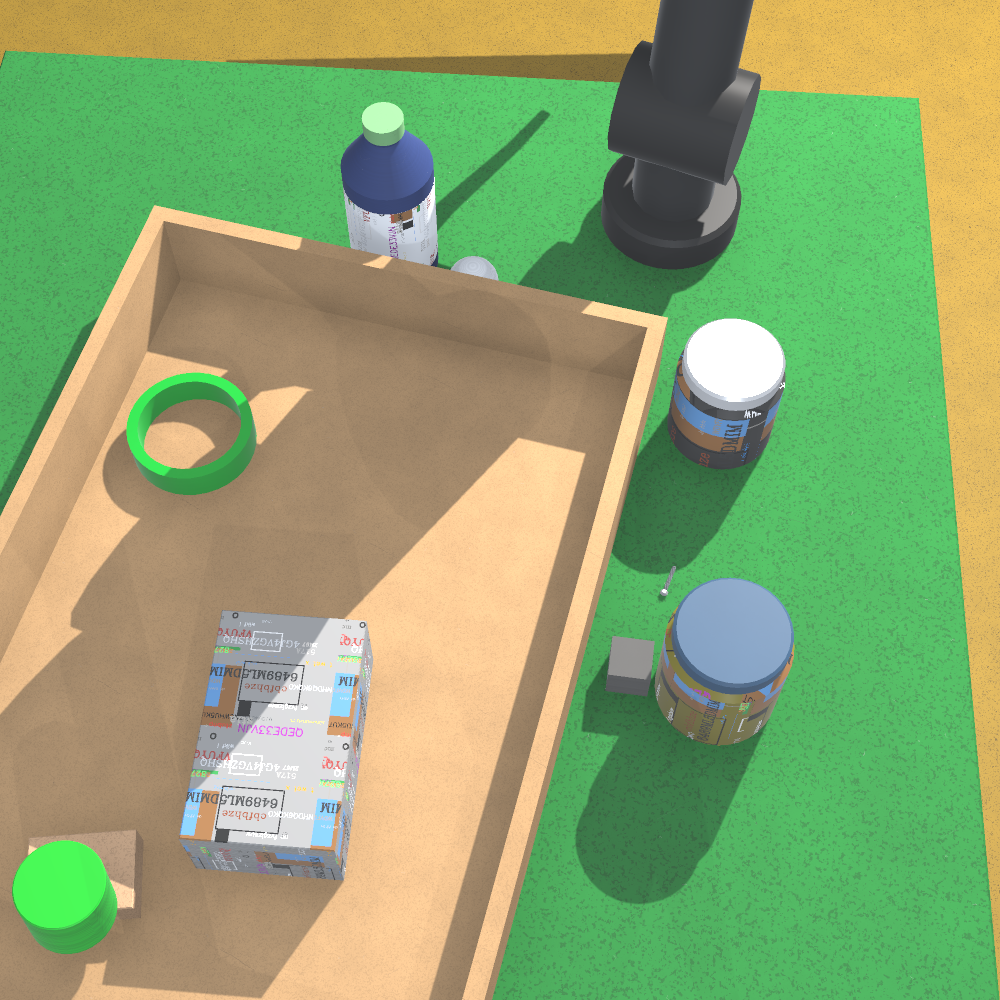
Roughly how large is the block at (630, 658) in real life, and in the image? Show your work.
Actual size ~ 3.8 cm
Edges: (626, 693), (633, 639)
Apparent size = sqrt((633 - 626)**2 + (693 - 639)**2) = 54 px
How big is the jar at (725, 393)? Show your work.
Actual size ~ 11.2 cm
Edges: (708, 467), (744, 320)
Apparent size = sqrt((744 - 708)**2 + (467 - 320)**2) = 151 px
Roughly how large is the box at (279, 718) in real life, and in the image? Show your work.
Actual size ~ 16.6 cm
Edges: (259, 873), (294, 615)
Apparent size = sqrt((294 - 259)**2 + (873 - 615)**2) = 260 px
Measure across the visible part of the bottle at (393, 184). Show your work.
Actual size ~ 6.7 cm
Edges: (343, 187), (434, 183)
Apparent size = sqrt((434 - 343)**2 + (187 - 183)**2) = 91 px
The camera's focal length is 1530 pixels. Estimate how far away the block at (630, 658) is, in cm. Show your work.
Distance from the camera = focal length * actual size / apparent size = 1530 * 3.8 / 54 = 107.7 cm
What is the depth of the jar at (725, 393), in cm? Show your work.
Distance from the camera = focal length * actual size / apparent size = 1530 * 11.2 / 151 = 113.5 cm
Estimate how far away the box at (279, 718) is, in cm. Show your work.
Distance from the camera = focal length * actual size / apparent size = 1530 * 16.6 / 260 = 97.7 cm
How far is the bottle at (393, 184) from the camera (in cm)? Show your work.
Distance from the camera = focal length * actual size / apparent size = 1530 * 6.7 / 91 = 112.6 cm
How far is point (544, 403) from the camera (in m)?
1.162
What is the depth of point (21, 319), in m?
1.203
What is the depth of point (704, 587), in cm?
97.7
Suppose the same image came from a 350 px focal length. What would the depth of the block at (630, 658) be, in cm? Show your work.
Distance from the camera = focal length * actual size / apparent size = 350 * 3.8 / 54 = 24.6 cm
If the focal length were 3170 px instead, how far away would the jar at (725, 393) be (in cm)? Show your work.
Distance from the camera = focal length * actual size / apparent size = 3170 * 11.2 / 151 = 235.1 cm
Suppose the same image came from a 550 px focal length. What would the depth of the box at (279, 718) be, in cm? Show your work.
Distance from the camera = focal length * actual size / apparent size = 550 * 16.6 / 260 = 35.1 cm
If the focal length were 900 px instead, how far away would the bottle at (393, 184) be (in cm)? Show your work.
Distance from the camera = focal length * actual size / apparent size = 900 * 6.7 / 91 = 66.3 cm
